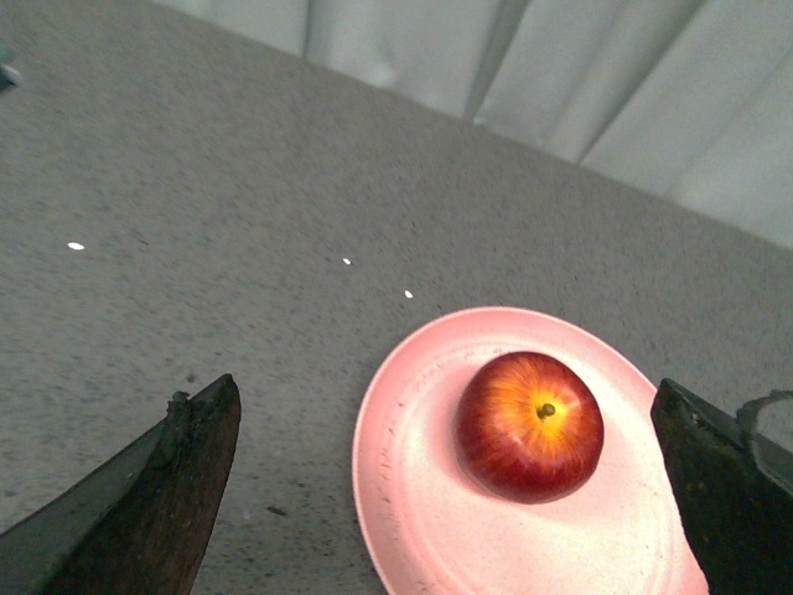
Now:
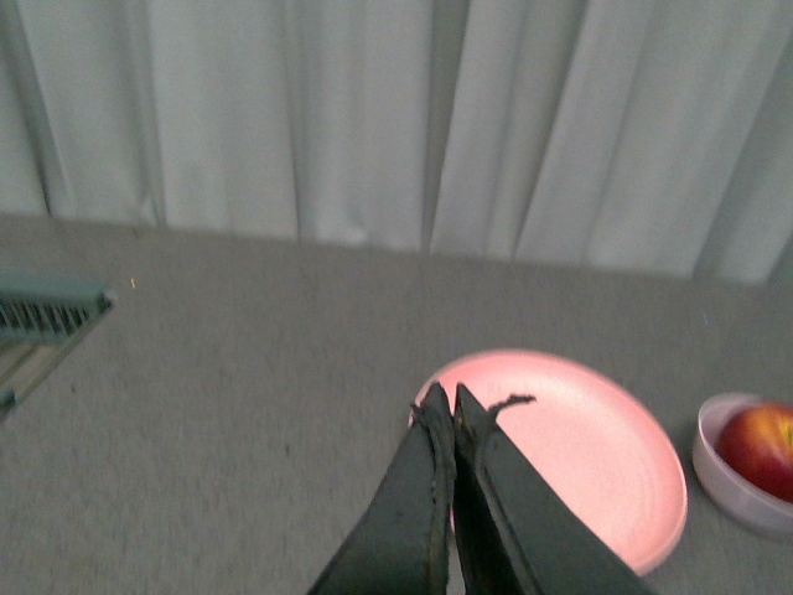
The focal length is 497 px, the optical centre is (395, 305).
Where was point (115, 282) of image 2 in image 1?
[24, 54]
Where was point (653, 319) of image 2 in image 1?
[735, 297]
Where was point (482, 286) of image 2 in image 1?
[528, 192]
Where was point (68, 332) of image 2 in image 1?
out of view
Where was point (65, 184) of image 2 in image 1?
out of view
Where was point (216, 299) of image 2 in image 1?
[161, 117]
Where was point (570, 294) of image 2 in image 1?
[639, 233]
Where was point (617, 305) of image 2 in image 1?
[695, 265]
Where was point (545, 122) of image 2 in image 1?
out of view
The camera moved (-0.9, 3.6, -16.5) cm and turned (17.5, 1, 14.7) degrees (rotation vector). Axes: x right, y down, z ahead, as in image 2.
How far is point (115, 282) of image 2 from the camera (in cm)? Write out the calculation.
Same point in image 1: (24, 54)
Lens distortion: small
Without the rotation = (24, 54) rotated by (-17.5, -1, -14.7) degrees = (7, 314)
Shift in x = 7 - 115 = -108 px
Pixels from centre = 7 - 395 = -388 px
Depth = (focal length * move right - pixels from centre * move ahead) / shift = (497 * (-0.9) - (-388) * (-16.5)) / (-108) = (-447.3 - 6402) / (-108) = -6849.3 / (-108) = 63.4 cm
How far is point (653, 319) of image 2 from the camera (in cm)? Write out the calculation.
Same point in image 1: (735, 297)
Lens distortion: small
Without the rotation = (735, 297) rotated by (-17.5, -1, -14.7) degrees = (734, 363)
Shift in x = 734 - 653 = 81 px
Pixels from centre = 734 - 395 = 339 px
Depth = (focal length * move right - pixels from centre * move ahead) / shift = (497 * (-0.9) - 339 * (-16.5)) / 81 = (-447.3 - (-5593.5)) / 81 = 5146.2 / 81 = 63.5 cm
